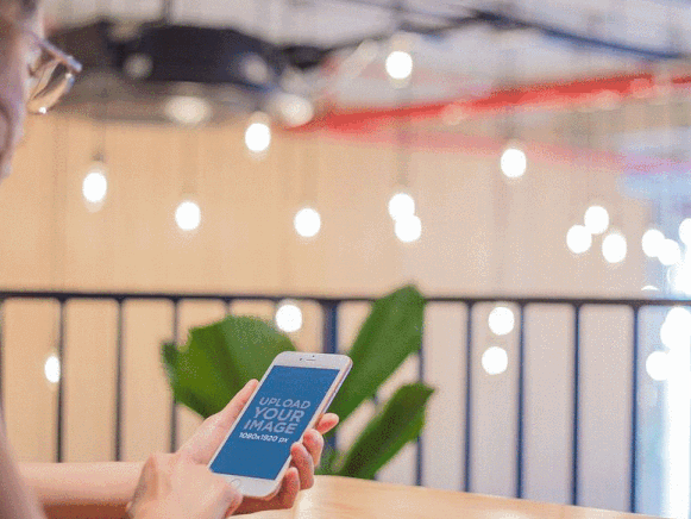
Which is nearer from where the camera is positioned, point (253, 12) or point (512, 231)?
point (253, 12)

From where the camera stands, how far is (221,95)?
369 cm

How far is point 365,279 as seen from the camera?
33.8 ft

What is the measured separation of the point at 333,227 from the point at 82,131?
2365mm

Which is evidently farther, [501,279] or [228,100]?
[501,279]

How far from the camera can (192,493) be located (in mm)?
1059

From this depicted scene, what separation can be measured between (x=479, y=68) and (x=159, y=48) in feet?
20.4

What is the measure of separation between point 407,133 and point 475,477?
10.7ft

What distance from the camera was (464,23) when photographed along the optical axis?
5.37 metres

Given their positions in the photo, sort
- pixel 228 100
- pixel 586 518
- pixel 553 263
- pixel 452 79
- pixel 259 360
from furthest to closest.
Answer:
pixel 553 263 > pixel 452 79 > pixel 228 100 > pixel 259 360 > pixel 586 518

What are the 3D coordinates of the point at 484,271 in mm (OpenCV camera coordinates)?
(1309, 118, 11075)

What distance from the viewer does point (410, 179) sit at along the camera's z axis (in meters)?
10.4

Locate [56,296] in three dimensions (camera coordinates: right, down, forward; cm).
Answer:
(-63, 8, 257)

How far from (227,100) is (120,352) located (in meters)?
1.21

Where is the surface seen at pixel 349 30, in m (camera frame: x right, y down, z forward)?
(0.03, -1.65, 8.51)

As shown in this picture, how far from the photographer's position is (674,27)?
8.20 m

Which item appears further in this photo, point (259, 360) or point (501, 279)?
point (501, 279)

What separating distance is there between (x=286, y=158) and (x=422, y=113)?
1.64 metres

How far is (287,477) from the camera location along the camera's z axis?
1233mm

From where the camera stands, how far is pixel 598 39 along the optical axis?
6.14 metres

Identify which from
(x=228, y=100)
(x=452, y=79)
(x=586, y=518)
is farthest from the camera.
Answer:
(x=452, y=79)

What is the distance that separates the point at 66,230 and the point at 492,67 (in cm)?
361

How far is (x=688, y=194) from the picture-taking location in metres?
12.5
